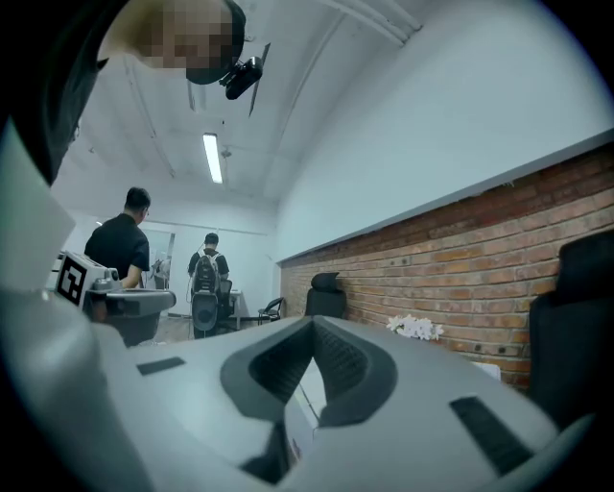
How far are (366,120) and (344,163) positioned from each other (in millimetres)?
404

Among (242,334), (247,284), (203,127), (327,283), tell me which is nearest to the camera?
(242,334)

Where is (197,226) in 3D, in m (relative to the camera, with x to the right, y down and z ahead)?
(-2.602, -0.367, 2.736)

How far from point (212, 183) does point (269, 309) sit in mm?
3305

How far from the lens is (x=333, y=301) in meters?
1.07

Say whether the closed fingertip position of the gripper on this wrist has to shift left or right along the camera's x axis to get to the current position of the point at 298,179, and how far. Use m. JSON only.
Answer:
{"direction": "left", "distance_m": 0.232}

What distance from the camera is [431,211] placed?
61.9 cm

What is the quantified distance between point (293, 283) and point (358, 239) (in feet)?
5.48

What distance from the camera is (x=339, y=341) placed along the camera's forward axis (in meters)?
0.07

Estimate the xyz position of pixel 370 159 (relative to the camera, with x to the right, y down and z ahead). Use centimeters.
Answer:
(39.4, -56.0, 86.3)

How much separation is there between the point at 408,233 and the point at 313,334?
33.65 inches

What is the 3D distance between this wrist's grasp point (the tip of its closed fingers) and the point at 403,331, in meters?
0.62

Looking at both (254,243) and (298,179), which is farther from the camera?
(254,243)

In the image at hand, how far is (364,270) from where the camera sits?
1.02m

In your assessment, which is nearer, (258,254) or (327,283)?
(327,283)

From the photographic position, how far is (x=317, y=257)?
1.76m

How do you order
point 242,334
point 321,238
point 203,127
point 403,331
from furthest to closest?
point 203,127
point 321,238
point 403,331
point 242,334

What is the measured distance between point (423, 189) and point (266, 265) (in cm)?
329.3

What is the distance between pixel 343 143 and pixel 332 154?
208 mm

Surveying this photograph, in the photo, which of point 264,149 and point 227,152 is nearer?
point 227,152

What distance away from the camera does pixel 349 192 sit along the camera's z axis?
1.05 meters

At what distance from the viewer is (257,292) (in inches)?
120.70

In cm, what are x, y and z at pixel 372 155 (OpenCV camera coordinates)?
(40.5, -59.0, 84.7)

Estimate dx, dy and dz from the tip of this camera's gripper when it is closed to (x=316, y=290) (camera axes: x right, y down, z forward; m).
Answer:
(0.040, 0.401, 1.217)

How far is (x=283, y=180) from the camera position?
3036 mm

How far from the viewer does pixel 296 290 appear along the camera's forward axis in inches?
88.32

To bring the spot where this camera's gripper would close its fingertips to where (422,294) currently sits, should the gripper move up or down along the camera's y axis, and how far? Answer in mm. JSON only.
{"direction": "down", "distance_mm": 212}
